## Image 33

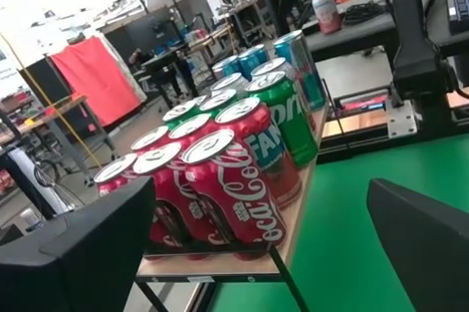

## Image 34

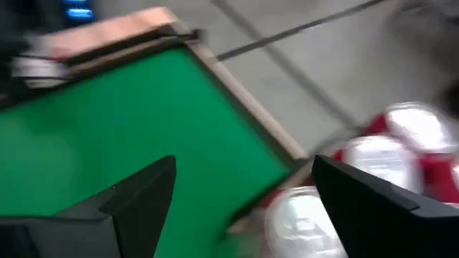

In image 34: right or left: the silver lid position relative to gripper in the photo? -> right
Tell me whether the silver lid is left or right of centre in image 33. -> left
